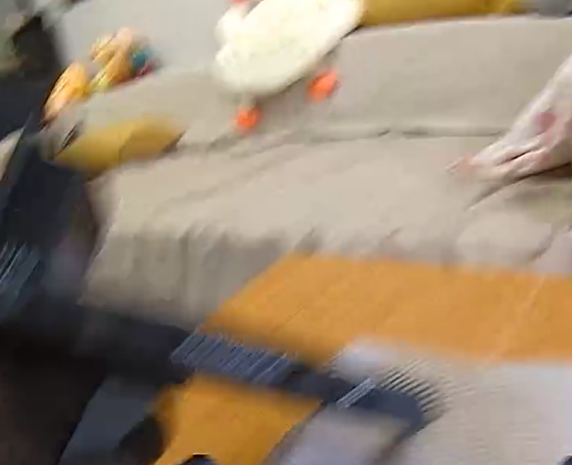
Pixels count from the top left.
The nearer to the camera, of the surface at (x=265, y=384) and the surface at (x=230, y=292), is the surface at (x=265, y=384).
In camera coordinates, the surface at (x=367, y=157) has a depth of 122 centimeters.
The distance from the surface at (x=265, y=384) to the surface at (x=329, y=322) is 28 centimeters.
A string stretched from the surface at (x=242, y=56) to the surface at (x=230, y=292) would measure 86 centimeters.
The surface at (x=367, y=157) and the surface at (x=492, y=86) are 36 centimeters apart.
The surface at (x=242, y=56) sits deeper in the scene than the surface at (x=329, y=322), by 121 centimeters.
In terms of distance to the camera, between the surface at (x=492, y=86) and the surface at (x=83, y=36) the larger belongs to the surface at (x=83, y=36).
